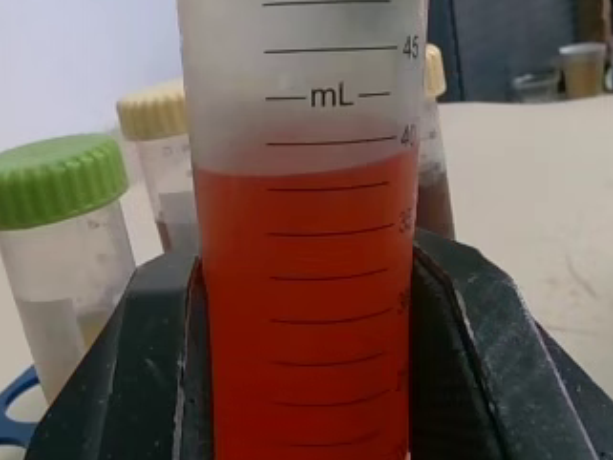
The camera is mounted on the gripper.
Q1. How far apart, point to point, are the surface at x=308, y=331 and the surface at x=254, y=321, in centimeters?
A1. approx. 0.6cm

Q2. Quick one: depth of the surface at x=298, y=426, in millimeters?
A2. approx. 83mm

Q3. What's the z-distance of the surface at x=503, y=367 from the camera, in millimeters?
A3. approx. 68mm

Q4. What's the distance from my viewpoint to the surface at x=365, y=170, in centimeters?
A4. approx. 7.7cm

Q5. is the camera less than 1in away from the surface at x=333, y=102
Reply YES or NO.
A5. NO

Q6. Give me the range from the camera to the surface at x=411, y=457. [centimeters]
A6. approx. 9.1cm

